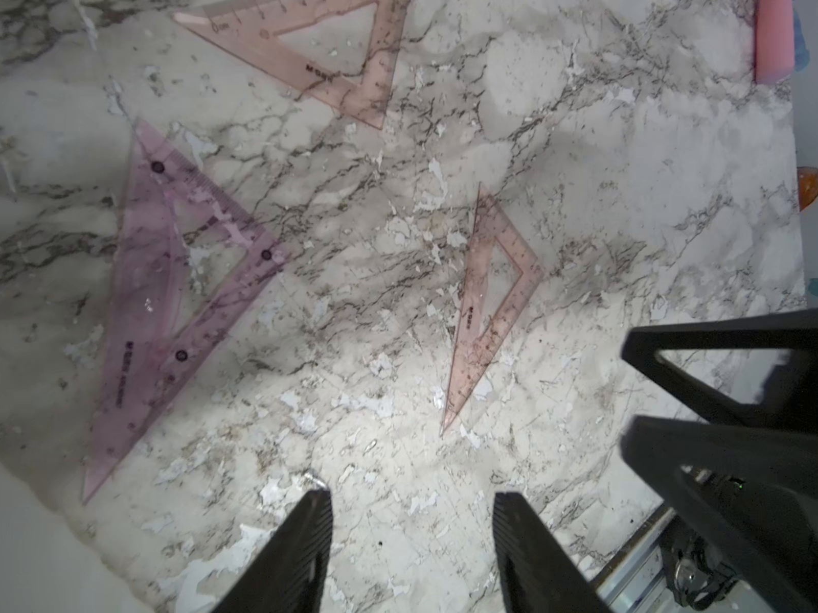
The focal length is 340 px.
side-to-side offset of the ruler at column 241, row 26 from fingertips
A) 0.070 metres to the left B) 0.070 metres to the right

A)

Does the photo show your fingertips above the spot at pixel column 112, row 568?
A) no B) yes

B)

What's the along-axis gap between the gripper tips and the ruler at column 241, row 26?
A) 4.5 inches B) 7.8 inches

A)

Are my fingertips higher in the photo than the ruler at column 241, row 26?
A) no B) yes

A)

